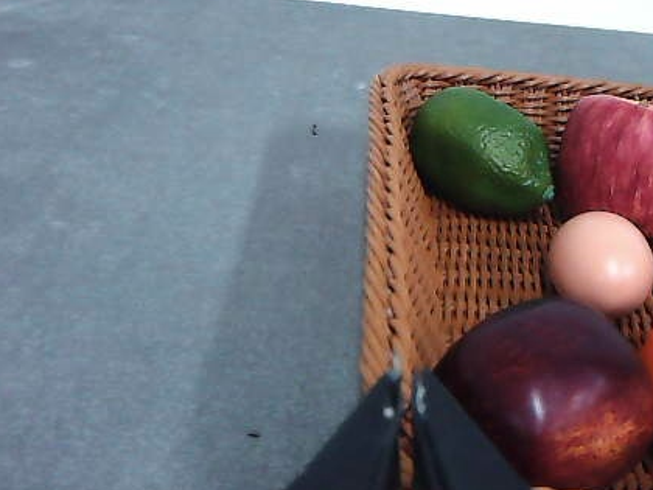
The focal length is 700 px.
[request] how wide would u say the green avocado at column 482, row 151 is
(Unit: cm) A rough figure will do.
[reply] Roughly 6 cm.
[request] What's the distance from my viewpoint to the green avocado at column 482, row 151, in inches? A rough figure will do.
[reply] Roughly 14 in from the viewpoint.
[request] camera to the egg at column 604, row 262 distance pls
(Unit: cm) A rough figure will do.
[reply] Roughly 29 cm.
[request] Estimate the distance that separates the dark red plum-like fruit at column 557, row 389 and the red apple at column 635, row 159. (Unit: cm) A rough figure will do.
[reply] They're about 17 cm apart.
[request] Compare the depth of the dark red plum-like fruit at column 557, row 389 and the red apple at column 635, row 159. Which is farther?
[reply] I'd go with the red apple.
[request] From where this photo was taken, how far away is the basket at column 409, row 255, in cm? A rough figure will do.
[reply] The basket at column 409, row 255 sits about 26 cm away.
